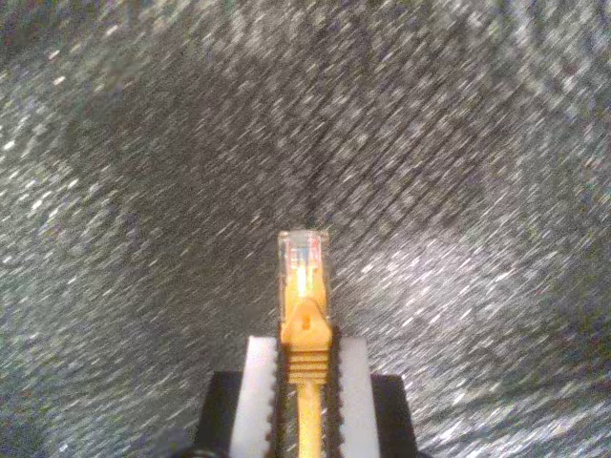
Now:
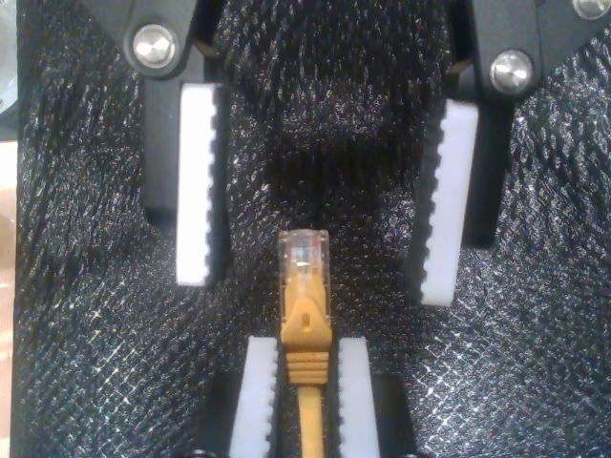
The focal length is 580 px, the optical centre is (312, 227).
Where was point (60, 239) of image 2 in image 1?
out of view
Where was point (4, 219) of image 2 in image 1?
out of view
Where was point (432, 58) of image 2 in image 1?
out of view
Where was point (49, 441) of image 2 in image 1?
out of view
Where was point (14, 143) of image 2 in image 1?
out of view
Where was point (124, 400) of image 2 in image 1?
moved
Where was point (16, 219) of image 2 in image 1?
out of view
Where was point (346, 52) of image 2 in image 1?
out of view
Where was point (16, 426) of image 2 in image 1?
out of view
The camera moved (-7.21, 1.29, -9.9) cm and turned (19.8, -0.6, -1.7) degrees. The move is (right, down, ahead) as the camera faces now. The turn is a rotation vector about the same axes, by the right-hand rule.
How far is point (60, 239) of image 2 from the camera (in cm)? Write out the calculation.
In image 1: out of view, so can't triangulate
Depth ≈ 39.9 cm
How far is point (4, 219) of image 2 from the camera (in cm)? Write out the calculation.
In image 1: out of view, so can't triangulate
Depth ≈ 41.6 cm
